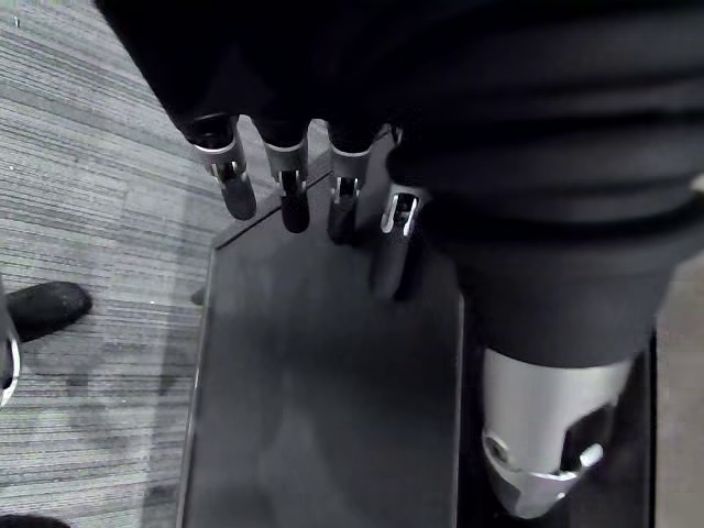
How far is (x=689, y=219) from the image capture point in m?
0.045

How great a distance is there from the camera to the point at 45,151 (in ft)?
1.616

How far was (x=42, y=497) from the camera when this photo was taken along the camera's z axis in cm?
45.7

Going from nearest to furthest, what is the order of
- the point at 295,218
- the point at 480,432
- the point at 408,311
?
the point at 480,432, the point at 408,311, the point at 295,218

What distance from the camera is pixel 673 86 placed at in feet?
0.127

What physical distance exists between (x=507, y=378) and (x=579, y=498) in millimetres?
71

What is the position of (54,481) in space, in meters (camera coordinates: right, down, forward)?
(-0.437, 0.297, 0.467)

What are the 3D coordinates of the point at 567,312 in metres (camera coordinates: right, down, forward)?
(0.032, 0.006, 0.052)

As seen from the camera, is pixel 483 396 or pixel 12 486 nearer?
pixel 483 396

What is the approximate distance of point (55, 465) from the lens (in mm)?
469

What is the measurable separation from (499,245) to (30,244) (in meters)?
0.653

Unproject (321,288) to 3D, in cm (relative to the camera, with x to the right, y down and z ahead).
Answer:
(-1.9, 0.7, 16.8)

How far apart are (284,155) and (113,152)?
1.910ft

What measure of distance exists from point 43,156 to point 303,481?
62.1 cm

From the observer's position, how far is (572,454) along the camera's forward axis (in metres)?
0.067

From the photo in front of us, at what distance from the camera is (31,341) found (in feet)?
1.532

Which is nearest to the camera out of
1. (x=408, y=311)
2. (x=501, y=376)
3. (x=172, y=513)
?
(x=501, y=376)

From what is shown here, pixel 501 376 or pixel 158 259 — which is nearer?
pixel 501 376

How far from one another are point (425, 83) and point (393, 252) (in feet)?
0.231

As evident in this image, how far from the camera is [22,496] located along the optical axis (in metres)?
0.444

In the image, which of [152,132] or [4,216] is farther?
[152,132]

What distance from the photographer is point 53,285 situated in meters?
0.484

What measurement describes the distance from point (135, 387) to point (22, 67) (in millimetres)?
515
